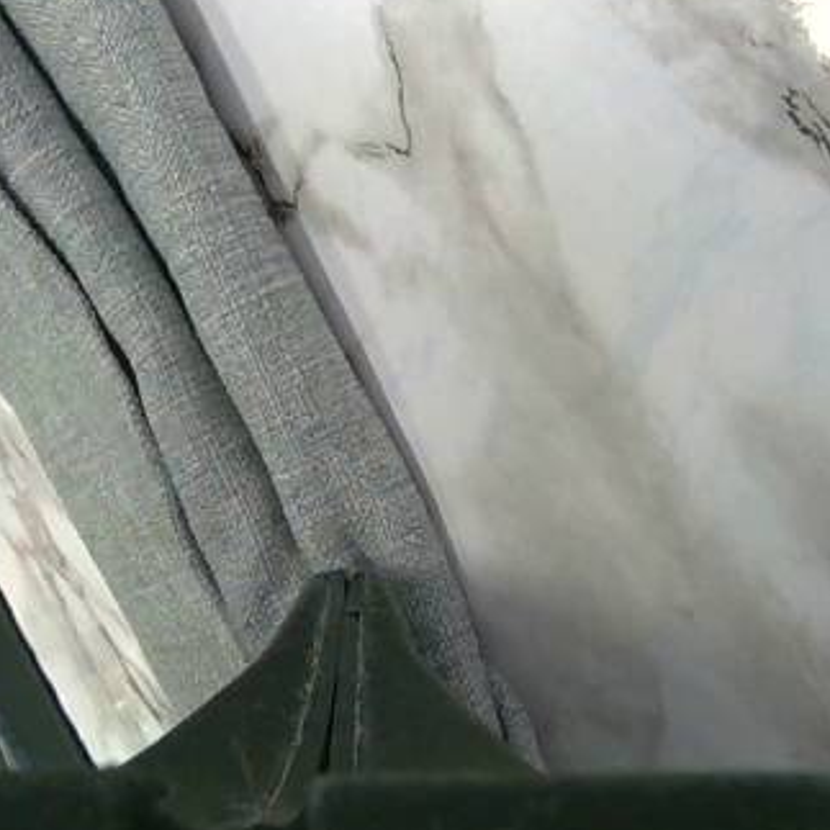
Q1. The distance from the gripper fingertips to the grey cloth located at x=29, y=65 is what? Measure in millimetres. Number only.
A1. 103

